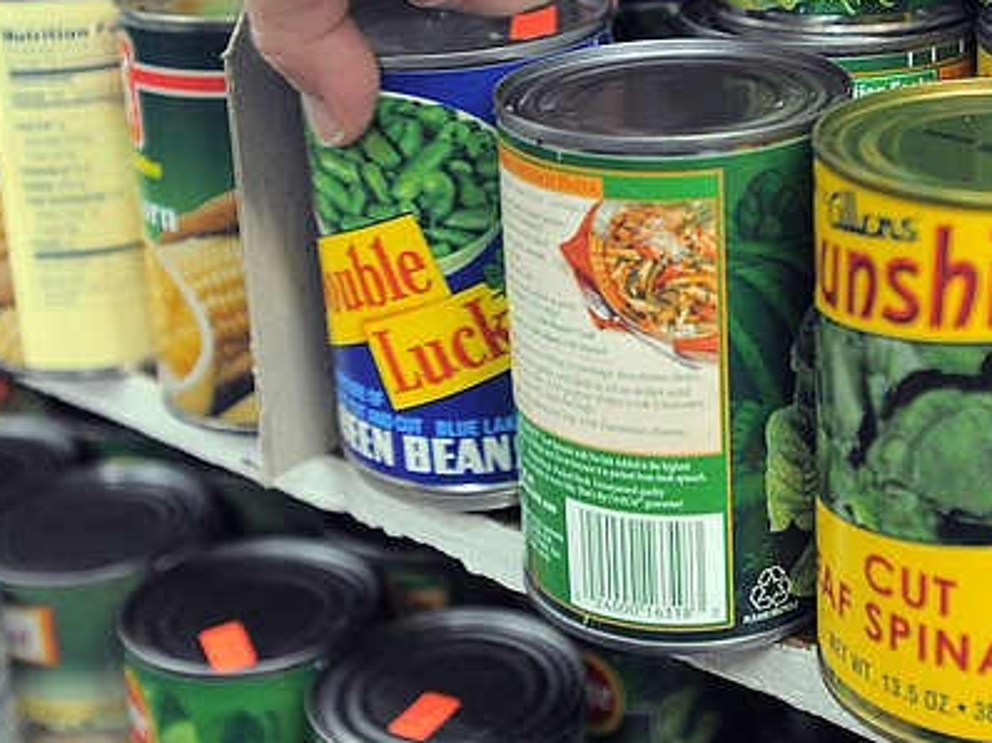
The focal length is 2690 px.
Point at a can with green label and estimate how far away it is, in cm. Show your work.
Position in the image: (661, 335)
Opposite edges: (656, 46), (666, 649)
Size in pixels = sqrt((666 - 656)^2 + (649 - 46)^2) = 603 px
Physical size: about 12.0 cm
Distance = focal length * physical size / size in pixels = 2690 * 12.0 / 603 = 53.5 cm
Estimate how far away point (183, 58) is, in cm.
65.5
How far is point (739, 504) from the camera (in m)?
0.536
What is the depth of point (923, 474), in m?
0.494
